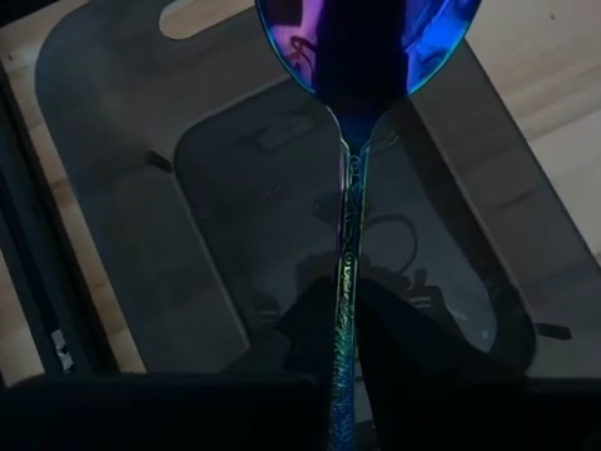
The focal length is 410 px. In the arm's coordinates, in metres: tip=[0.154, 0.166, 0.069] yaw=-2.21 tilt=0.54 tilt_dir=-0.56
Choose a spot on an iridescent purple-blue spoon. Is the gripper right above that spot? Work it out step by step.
Iridescent purple-blue spoon: pixel (351, 75)
Going straight down, the gripper lands at: (344, 303)
Gap right in the image: about 0.001 m
Gap up in the image: about 0.049 m
Image right, in the arm's axes = (cos(yaw), sin(yaw)) = (cos(-2.21), sin(-2.21)) = (-0.597, -0.803)
Image up, in the arm's axes = (-sin(yaw), cos(yaw)) = (0.803, -0.597)
Move = gap right * image right + gap up * image up = 0.001 * (-0.597, -0.803) + 0.049 * (0.803, -0.597) = (0.039, -0.030) m
New position = tip + move = (0.154, 0.166) + (0.039, -0.030) = (0.193, 0.136) m
Distance to move = sqrt(0.039^2 + (-0.030)^2) = 0.049 m
Lined up (within 0.02 m)? 0.049 >= 0.02, so no
